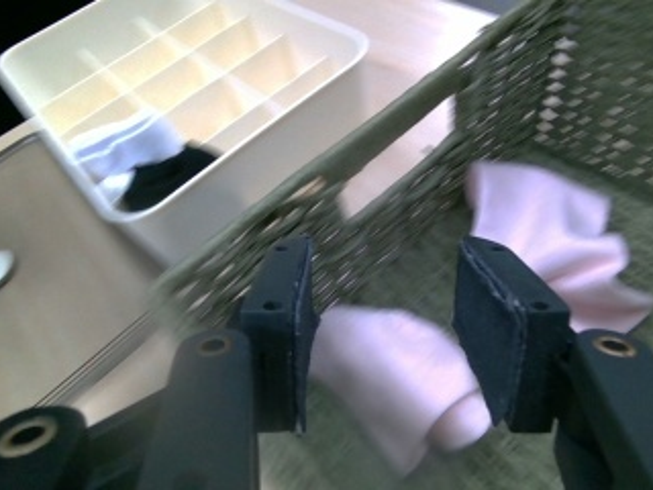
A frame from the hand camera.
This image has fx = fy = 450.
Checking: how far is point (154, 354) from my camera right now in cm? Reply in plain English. About 28.3 cm.
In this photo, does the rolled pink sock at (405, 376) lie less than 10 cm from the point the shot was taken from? no
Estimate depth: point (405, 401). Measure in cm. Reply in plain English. The camera is 19.4 cm from point (405, 401).
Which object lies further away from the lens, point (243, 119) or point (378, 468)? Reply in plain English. Point (243, 119) lies farther out.
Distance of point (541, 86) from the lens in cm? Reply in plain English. Looks like 27.0 cm.
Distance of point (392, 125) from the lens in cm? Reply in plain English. I'd estimate 19.4 cm.
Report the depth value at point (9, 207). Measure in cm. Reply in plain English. Point (9, 207) sits about 39.9 cm away.
